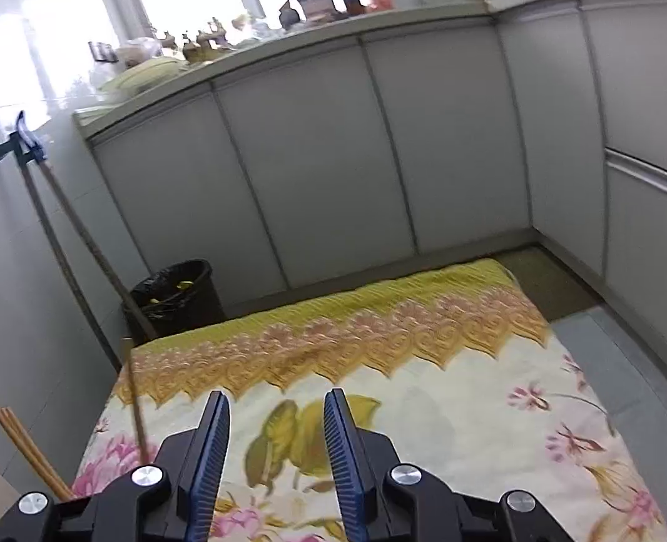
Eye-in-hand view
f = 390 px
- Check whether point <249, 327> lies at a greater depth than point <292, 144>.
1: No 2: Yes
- 1: No
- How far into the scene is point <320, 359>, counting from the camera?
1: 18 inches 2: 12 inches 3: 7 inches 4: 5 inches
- 1: 18 inches
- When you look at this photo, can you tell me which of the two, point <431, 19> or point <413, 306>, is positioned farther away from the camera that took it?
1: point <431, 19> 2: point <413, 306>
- 1: point <431, 19>
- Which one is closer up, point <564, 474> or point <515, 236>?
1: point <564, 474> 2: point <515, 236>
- 1: point <564, 474>
